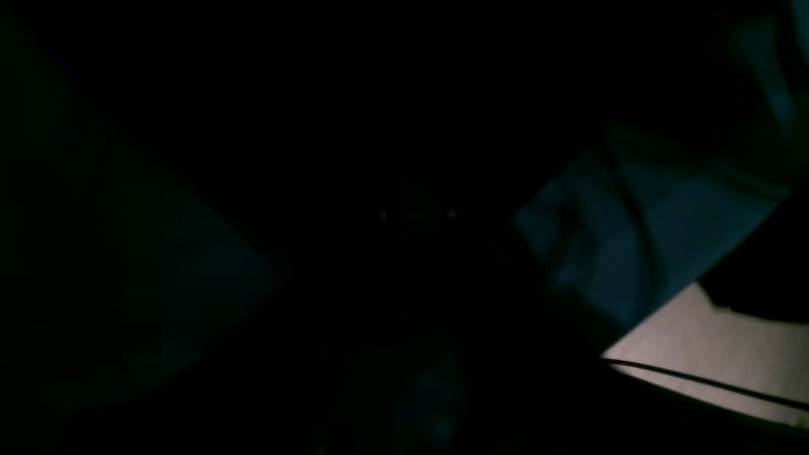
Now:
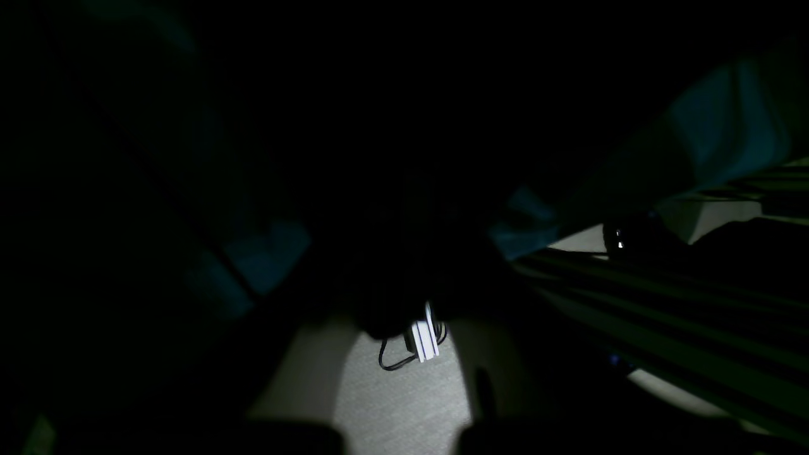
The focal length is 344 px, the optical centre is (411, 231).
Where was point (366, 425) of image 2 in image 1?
out of view
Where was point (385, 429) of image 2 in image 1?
out of view
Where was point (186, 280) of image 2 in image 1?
out of view
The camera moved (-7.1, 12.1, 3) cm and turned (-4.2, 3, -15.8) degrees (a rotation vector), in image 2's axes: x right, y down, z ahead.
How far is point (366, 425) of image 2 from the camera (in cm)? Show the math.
Same point in image 1: out of view, so can't triangulate
Estimated depth ~ 96.1 cm
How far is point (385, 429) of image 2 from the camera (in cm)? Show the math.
Same point in image 1: out of view, so can't triangulate
Estimated depth ~ 97.8 cm
